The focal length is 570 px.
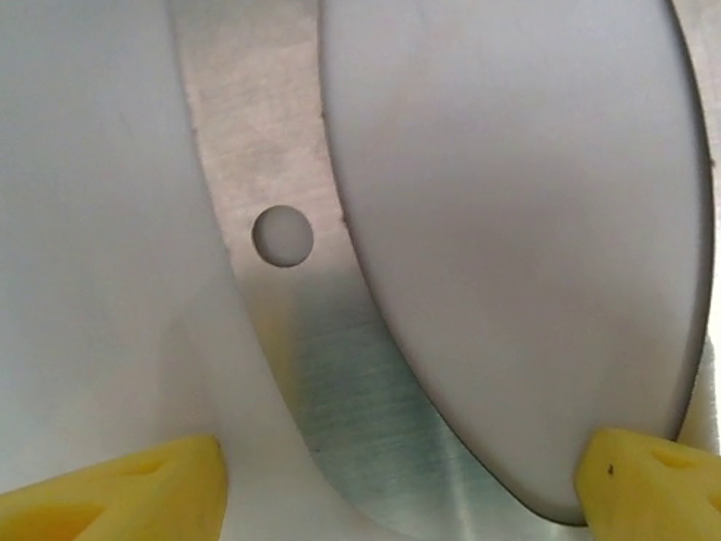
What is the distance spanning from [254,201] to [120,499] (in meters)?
0.04

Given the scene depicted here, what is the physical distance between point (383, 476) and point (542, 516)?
0.03 m

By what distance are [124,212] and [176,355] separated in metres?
0.02

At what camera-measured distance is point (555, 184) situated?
0.261 feet

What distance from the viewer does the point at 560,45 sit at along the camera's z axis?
7.5 cm

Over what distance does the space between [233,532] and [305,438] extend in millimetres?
22

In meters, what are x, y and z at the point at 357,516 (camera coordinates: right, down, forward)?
(0.000, 0.041, 0.096)

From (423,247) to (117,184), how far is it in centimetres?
4.6

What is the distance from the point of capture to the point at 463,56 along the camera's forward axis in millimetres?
77

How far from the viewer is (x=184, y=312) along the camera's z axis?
91mm

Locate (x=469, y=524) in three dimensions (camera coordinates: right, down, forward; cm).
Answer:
(1.8, 4.1, 9.4)

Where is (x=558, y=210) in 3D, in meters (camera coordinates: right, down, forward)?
(0.028, -0.009, 0.080)

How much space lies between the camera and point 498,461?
0.09 meters

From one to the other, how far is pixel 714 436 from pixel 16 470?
0.11 m

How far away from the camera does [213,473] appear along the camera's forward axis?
0.09 meters

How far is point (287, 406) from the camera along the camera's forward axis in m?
0.09

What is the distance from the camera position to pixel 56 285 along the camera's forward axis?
0.09m

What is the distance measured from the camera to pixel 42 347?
0.312ft
